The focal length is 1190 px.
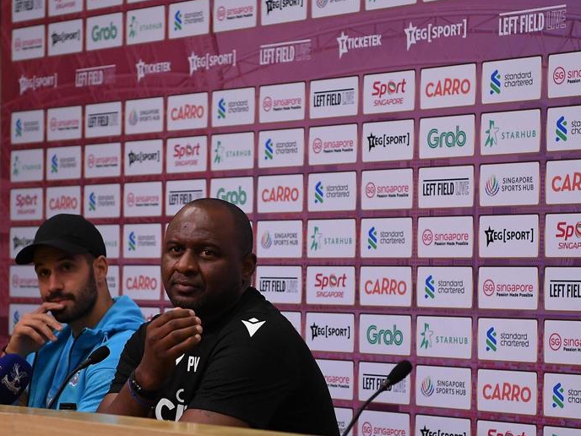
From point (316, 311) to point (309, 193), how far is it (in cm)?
38

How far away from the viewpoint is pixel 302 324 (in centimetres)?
383

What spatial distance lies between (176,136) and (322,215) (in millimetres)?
707

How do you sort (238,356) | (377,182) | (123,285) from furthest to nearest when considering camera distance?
(123,285) → (377,182) → (238,356)

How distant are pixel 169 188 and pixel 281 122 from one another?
1.80ft

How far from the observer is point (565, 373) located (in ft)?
10.7

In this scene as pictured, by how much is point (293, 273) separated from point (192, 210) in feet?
4.06

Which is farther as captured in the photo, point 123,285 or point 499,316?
point 123,285

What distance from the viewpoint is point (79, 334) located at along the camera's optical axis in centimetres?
303

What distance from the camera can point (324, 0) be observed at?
381 cm

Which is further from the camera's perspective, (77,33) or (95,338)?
(77,33)

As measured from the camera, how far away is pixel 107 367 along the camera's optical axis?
294 centimetres

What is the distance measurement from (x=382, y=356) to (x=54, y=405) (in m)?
1.23

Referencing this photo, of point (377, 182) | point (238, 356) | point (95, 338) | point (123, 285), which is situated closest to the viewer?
point (238, 356)

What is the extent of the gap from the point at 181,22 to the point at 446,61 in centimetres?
110

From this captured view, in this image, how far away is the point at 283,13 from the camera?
392cm

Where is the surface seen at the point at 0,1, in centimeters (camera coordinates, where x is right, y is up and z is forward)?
(-118, 88, 482)

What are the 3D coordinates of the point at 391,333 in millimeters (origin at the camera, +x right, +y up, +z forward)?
(303, -348, 3615)

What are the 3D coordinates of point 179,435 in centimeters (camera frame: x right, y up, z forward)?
(-15, -29, 157)

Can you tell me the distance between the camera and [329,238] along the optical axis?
12.4 feet

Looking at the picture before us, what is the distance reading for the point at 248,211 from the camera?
398 centimetres

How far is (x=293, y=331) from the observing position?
2512 millimetres

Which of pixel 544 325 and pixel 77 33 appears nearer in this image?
pixel 544 325
